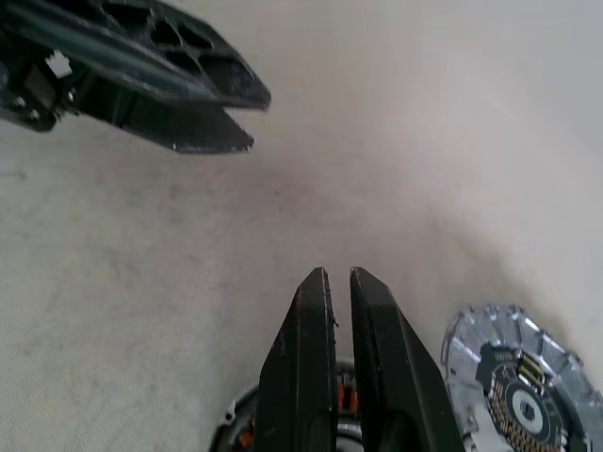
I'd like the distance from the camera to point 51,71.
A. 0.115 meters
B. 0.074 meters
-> A.
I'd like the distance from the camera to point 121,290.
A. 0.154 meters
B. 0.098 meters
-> A.
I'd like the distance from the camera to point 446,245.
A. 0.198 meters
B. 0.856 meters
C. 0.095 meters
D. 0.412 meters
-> A.
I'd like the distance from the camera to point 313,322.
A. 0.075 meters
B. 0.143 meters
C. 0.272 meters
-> A.
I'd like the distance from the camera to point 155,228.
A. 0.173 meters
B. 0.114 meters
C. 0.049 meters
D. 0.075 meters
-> A.
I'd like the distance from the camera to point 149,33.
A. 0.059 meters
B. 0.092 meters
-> B.
